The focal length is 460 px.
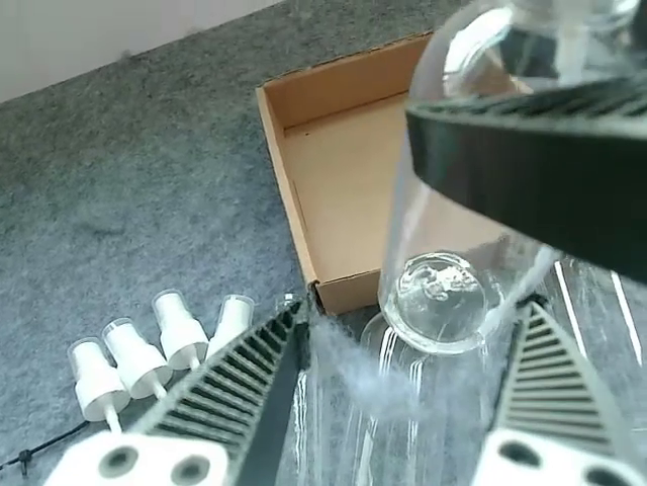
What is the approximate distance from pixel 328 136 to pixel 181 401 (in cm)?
25.0

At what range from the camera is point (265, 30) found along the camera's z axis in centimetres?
39.4

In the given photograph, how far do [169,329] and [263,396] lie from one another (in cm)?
15.7

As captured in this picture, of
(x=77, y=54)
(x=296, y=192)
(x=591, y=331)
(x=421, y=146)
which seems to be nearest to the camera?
(x=421, y=146)

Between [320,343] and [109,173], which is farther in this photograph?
[109,173]

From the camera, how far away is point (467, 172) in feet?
0.207

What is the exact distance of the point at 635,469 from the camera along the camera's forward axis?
2.61 inches

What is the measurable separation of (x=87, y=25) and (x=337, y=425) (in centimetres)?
37.1

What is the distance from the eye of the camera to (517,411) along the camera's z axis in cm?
8.3

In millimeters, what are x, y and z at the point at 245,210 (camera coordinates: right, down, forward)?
(-50, -21, 295)

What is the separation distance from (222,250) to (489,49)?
22.6 cm

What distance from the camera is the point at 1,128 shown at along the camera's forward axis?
1.250 feet

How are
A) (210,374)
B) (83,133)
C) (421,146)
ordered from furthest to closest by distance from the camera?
(83,133) → (210,374) → (421,146)

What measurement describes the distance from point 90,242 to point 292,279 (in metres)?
0.143

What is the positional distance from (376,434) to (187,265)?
0.147 meters

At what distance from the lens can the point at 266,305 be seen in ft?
0.843

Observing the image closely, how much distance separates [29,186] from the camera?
0.339 metres

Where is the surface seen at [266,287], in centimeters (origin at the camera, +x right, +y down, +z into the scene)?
(-3.3, 2.6, 26.3)

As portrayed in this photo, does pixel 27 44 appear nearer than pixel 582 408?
No

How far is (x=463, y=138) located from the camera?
0.201 ft

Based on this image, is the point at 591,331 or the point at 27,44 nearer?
the point at 591,331

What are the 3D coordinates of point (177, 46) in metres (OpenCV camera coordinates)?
(-0.128, -0.172, 0.403)

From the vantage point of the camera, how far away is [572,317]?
0.745 feet
